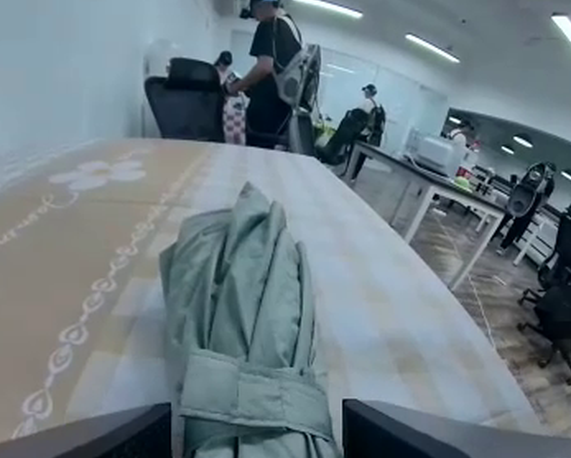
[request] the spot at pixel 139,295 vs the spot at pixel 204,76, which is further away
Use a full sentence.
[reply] Of the spot at pixel 139,295 and the spot at pixel 204,76, the more distant from the viewpoint is the spot at pixel 204,76.
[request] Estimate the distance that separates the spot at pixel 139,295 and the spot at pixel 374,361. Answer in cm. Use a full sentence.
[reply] The actual distance between the spot at pixel 139,295 and the spot at pixel 374,361 is close to 17.5 cm.
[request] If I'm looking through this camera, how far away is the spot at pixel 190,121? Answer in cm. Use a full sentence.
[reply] The range from the camera to the spot at pixel 190,121 is 127.5 cm.
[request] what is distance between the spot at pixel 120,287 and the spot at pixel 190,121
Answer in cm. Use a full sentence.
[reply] The spot at pixel 190,121 lies at a distance from the spot at pixel 120,287 of about 133.7 cm.
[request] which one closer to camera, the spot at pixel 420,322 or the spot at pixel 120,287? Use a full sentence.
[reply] In this photo, of the spot at pixel 420,322 and the spot at pixel 120,287, the one closer to the camera is the spot at pixel 120,287.
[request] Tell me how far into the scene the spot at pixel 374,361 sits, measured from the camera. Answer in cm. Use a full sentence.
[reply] The distance between the lens and the spot at pixel 374,361 is 14.9 cm.
